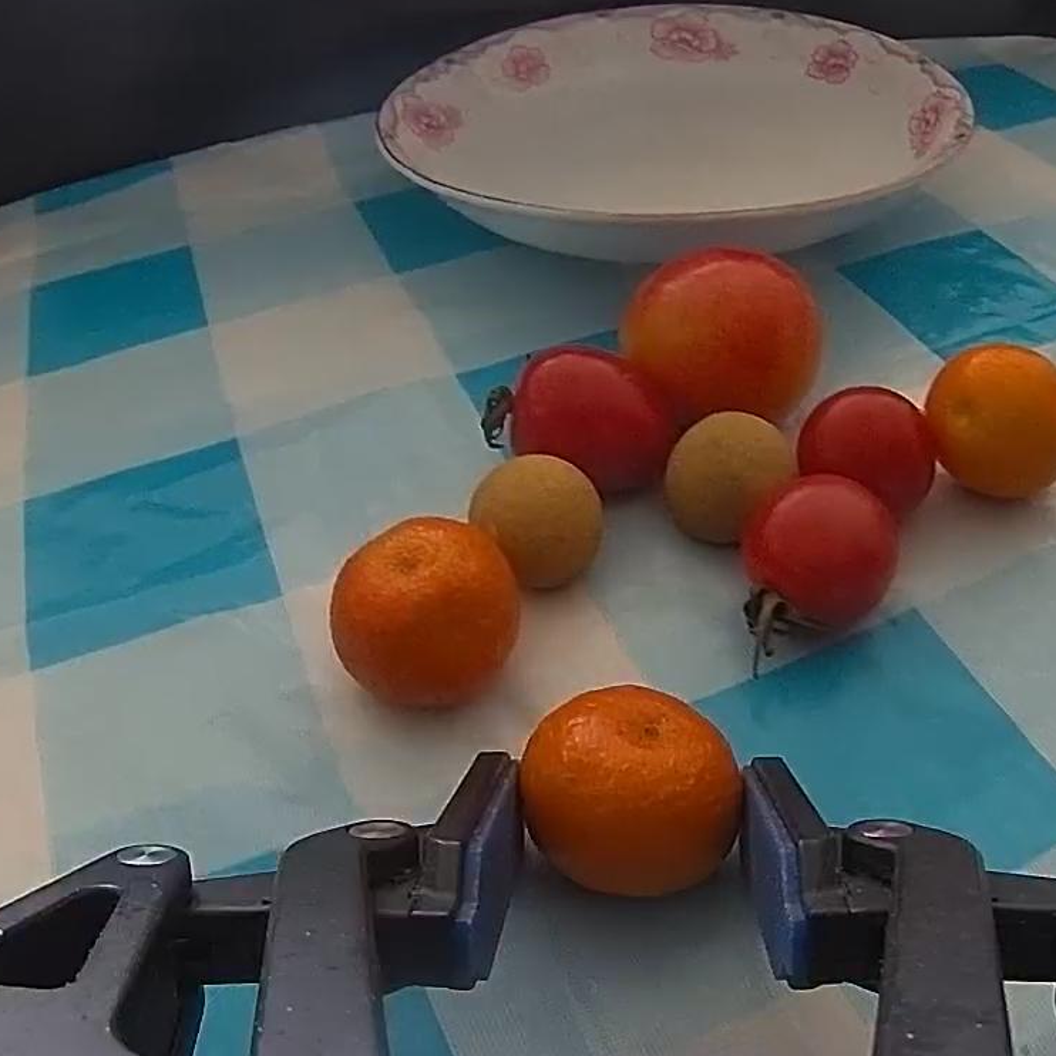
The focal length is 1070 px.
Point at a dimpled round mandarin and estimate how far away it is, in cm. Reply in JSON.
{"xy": [632, 790], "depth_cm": 13.9}
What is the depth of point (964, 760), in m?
0.18
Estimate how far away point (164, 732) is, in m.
0.18
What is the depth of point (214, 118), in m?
0.36
